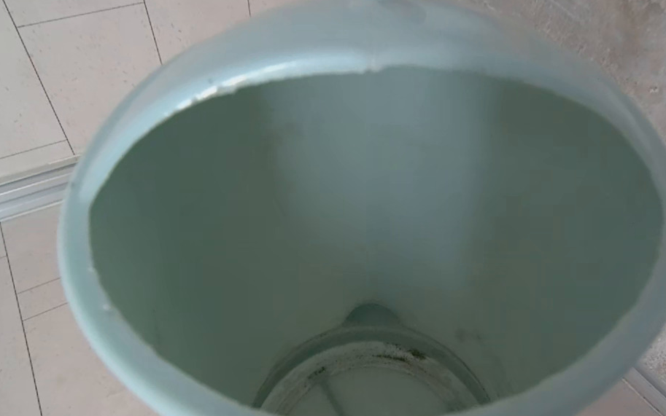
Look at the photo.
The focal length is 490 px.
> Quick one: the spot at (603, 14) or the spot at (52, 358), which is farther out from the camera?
The spot at (52, 358).
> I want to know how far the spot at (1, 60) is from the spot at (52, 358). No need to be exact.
0.29 m.
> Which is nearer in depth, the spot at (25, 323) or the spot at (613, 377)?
The spot at (613, 377).
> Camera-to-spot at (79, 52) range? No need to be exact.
0.58 m.
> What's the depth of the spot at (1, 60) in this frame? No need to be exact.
0.54 m.
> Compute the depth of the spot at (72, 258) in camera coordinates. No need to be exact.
0.07 m.
